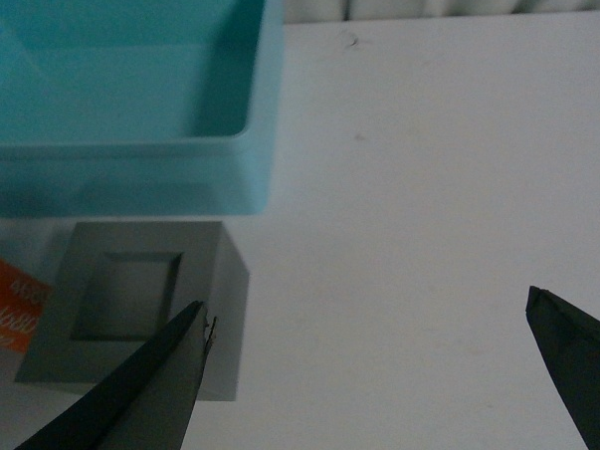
The gap between the jaw tips and the square-recess cube at pixel (x=205, y=271) is about 13.7 cm.
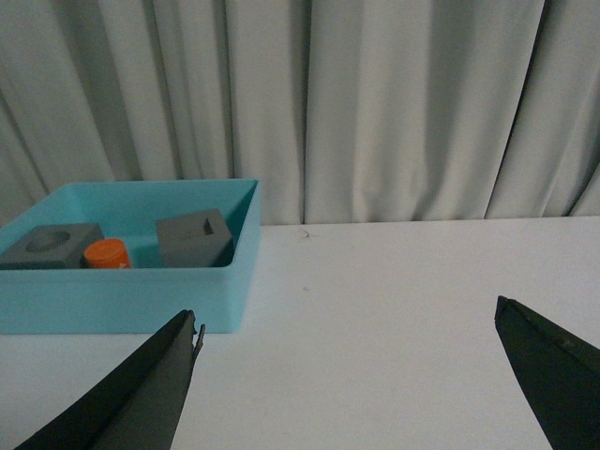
The gap between the jaw tips and the orange cylinder is about 42.7 cm.
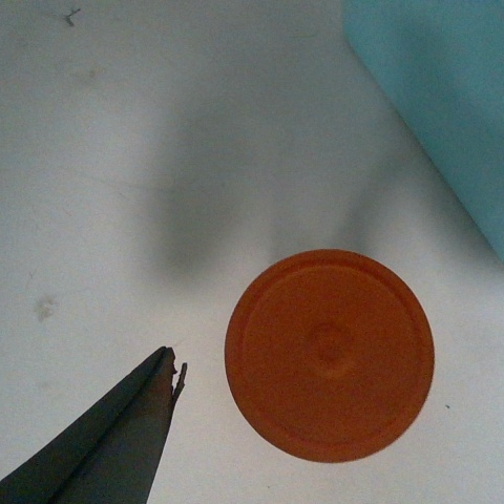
The gap between the jaw tips and the upright orange plastic cylinder is about 0.7 cm.
